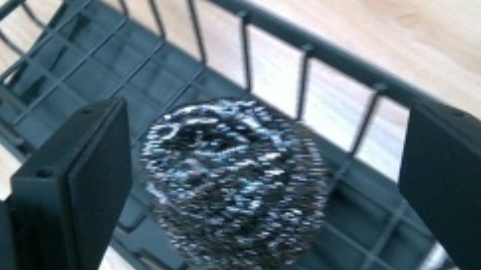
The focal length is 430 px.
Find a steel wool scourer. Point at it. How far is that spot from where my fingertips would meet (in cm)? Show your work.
Where the fingertips would meet: at (265, 146), depth ≈ 11.2 cm
Steel wool scourer: at (233, 181), depth ≈ 12.4 cm
Ahead = object depth - fingertip depth = 12.4 - 11.2 = 1.2 cm
Right of the fingertips ≈ -0.8 cm
Down from the fingertips ≈ 1.1 cm
Total distance = sqrt(ahead^2 + right^2 + down^2) = sqrt(1.2^2 + (-0.8)^2 + 1.1^2) = 1.8 cm
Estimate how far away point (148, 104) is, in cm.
23.2
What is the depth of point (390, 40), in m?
0.26
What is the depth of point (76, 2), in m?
0.25
